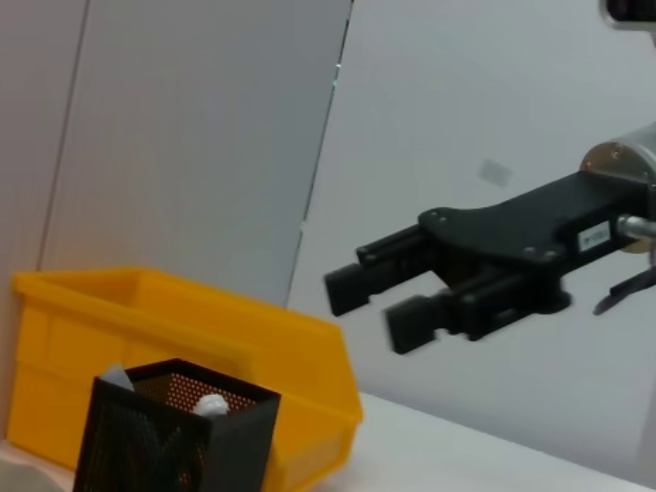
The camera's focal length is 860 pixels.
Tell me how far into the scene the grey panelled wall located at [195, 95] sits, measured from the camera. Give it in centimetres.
About 72.9 centimetres.
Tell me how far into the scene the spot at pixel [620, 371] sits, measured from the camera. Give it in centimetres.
About 86.9 centimetres.
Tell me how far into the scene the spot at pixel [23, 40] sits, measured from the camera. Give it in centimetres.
About 55.3 centimetres.
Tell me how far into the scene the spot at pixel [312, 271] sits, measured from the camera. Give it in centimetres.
About 98.0 centimetres.
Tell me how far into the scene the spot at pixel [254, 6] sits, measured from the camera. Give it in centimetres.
About 77.6 centimetres.
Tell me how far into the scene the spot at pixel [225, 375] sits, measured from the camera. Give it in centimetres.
About 48.8 centimetres.
